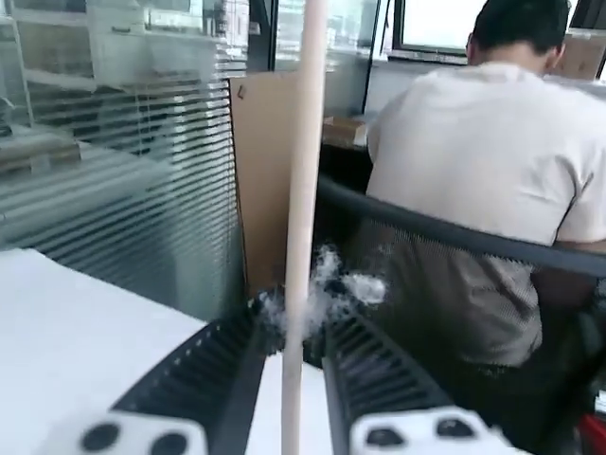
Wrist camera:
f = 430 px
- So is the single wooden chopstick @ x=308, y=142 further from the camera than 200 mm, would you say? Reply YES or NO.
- NO.
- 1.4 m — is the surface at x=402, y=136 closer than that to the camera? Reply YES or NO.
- YES.
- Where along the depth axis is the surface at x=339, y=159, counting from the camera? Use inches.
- The depth is 65.9 in.
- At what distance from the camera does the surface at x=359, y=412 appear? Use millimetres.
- The surface at x=359, y=412 sits about 85 mm away.
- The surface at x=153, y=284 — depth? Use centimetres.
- Depth: 105.8 cm.
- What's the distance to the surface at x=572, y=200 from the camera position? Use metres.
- Close to 0.732 m.
